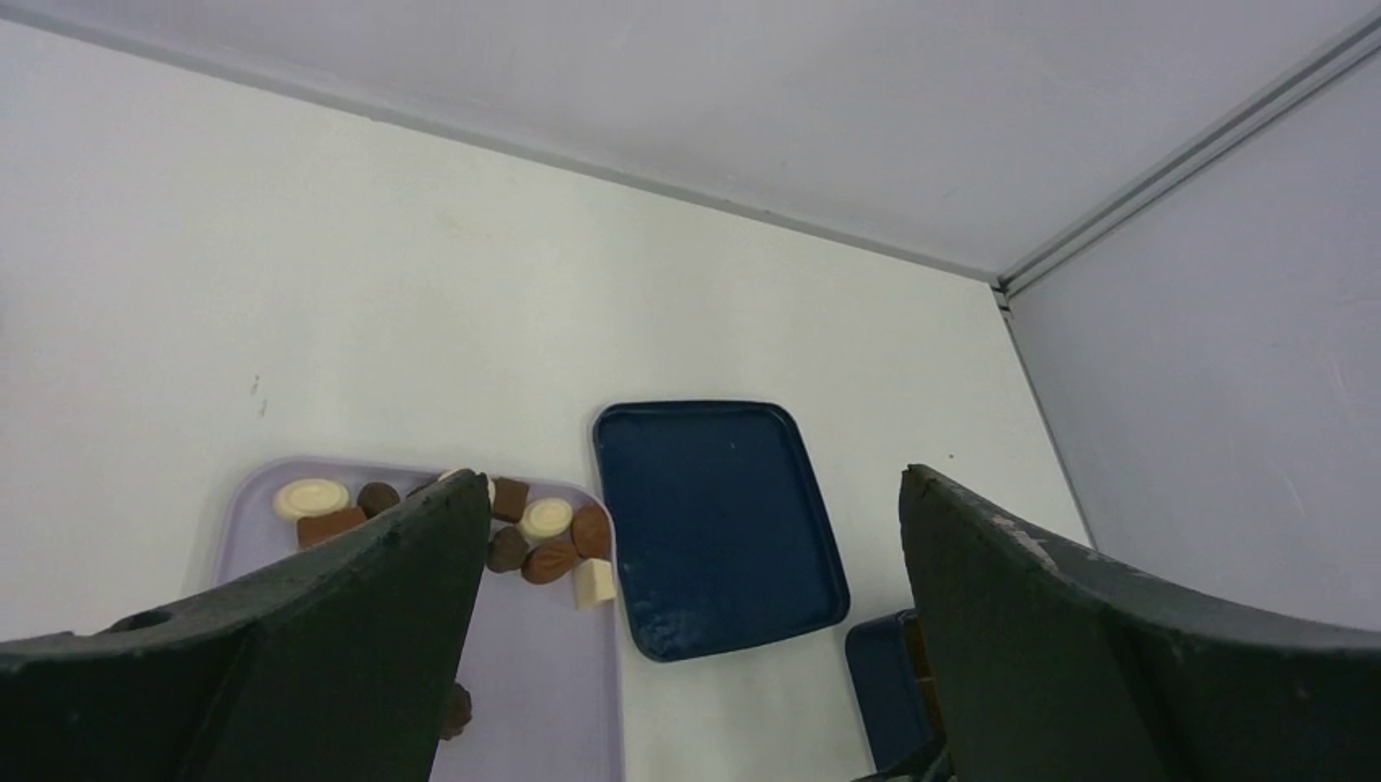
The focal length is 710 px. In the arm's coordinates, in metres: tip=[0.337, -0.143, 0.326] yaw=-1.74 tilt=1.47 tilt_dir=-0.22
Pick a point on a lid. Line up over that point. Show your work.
Lid: at (718, 520)
Spot straight below the gripper: (424, 702)
Offset right in the picture ≈ 0.185 m
Offset up in the picture ≈ 0.139 m
Picture right, in the arm's axes = (cos(yaw), sin(yaw)) = (cos(-1.74), sin(-1.74)) = (-0.168, -0.986)
Picture up, in the arm's axes = (-sin(yaw), cos(yaw)) = (0.986, -0.168)
Move = offset right × picture right + offset up × picture up = 0.185 × (-0.168, -0.986) + 0.139 × (0.986, -0.168) = (0.106, -0.206) m
New position = tip + move = (0.337, -0.143) + (0.106, -0.206) = (0.443, -0.349) m
Distance to move = √(0.106² + (-0.206)²) = 0.232 m
Lined up before the move (within 0.02 m)? 0.232 ≥ 0.02, so no
